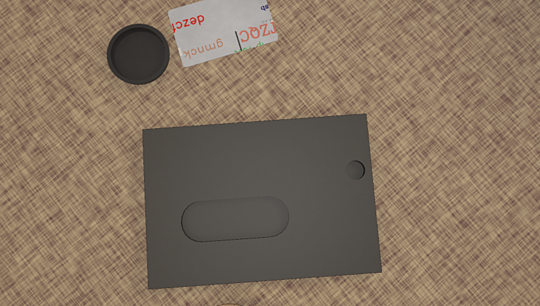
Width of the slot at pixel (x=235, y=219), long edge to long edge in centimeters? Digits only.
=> 3.3
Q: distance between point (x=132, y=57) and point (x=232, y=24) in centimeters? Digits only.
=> 9.1
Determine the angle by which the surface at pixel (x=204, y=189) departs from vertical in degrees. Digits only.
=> 90
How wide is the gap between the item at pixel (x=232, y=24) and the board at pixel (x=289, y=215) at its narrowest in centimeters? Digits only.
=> 5.3
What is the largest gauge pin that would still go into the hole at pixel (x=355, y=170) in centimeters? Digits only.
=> 1.6
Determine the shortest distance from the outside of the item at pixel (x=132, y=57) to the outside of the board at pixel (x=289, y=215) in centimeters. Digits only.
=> 3.9
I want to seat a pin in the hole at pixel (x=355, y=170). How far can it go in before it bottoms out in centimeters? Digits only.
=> 0.6
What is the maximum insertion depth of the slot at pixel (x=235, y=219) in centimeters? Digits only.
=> 0.5
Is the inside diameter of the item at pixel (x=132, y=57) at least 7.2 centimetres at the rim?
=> Nope
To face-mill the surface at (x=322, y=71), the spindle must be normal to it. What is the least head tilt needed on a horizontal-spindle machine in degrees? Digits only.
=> 90
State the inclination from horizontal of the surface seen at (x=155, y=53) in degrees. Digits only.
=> 0
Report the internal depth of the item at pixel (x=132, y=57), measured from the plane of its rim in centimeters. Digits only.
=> 0.6
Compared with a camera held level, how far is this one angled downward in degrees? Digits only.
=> 84
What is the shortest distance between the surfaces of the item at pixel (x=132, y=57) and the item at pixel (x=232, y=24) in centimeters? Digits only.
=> 0.8
